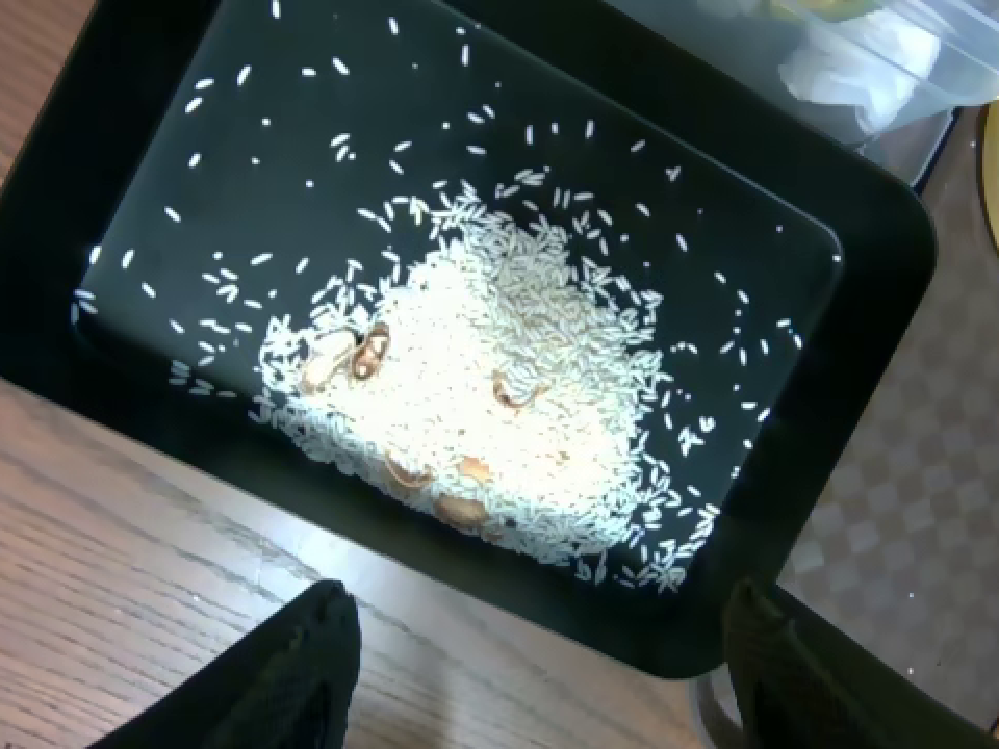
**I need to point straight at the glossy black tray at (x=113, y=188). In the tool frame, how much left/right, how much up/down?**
Left: 14.5 cm / up: 2.9 cm.

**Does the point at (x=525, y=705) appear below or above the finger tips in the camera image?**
Below.

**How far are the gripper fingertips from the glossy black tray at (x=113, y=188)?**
22.0 cm.

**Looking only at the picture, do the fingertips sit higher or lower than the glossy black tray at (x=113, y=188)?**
Lower.

